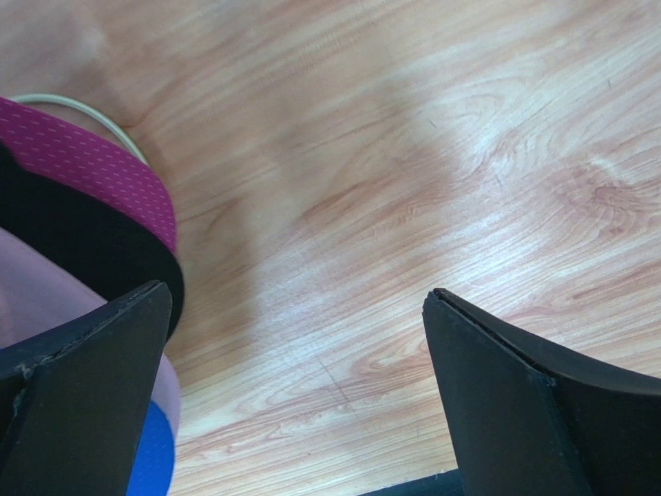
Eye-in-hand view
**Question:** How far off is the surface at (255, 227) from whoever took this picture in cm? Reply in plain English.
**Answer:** Its depth is about 23.4 centimetres.

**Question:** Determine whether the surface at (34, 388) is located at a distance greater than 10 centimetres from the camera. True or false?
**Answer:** false

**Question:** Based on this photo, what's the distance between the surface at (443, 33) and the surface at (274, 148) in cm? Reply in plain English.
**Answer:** Around 9.4 centimetres, point to point.

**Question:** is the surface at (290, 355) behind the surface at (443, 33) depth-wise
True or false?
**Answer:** true

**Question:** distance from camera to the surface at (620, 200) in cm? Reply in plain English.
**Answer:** Maybe 21.2 centimetres.

